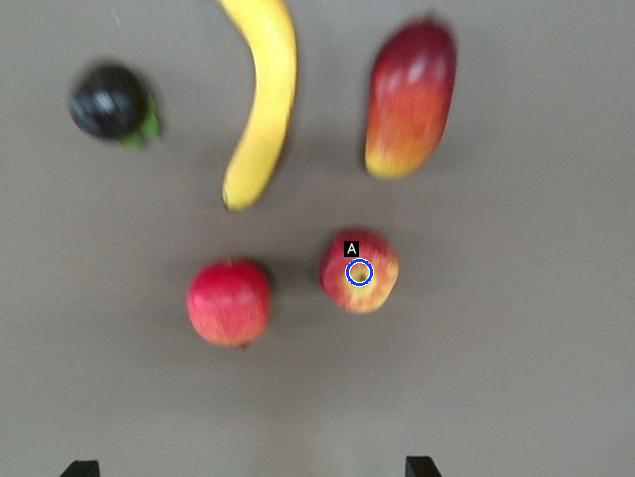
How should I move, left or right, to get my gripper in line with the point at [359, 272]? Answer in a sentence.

Pretty sure it's right.

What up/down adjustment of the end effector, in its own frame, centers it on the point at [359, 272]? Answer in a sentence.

Go 4.0 cm up.

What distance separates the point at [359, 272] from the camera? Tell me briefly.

Around 43.9 cm.

